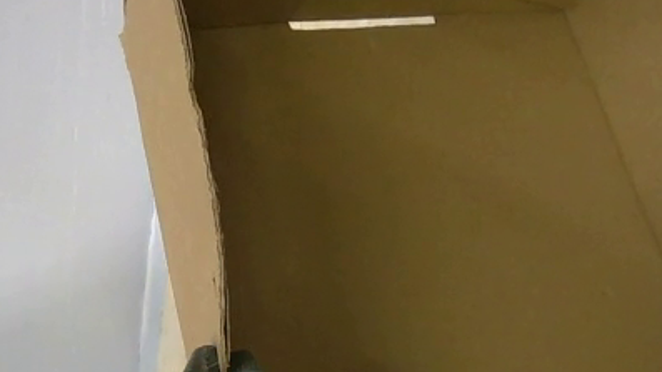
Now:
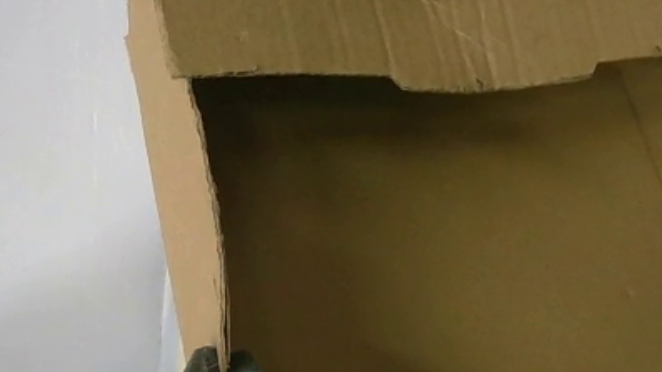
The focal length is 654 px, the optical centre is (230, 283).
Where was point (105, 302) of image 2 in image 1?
[84, 316]
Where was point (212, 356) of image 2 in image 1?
on the gripper
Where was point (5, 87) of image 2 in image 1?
out of view
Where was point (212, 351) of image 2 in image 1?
on the gripper
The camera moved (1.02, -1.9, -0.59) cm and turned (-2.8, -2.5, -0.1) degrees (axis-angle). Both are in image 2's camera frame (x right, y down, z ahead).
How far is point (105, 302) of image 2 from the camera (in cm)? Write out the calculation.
Same point in image 1: (84, 316)
Lens distortion: small
Corrected for the turn = (84, 316) rotated by (2.8, 2.5, 0.1) degrees = (114, 284)
Disparity in y = 284 - 302 = -18 px
Pixels from centre = 284 - 283 = 1 px
Depth = (focal length × move down - pixels from centre × move ahead) / disparity = (654 × (-1.9) - 1 × (-0.59)) / (-18) = (-1242.6 - (-0.59)) / (-18) = -1242.01 / (-18) = 69.0 cm
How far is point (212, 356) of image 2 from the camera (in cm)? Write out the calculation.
Same point in image 1: it moves with the camera, so can't triangulate
Depth by eye ≈ 14.1 cm
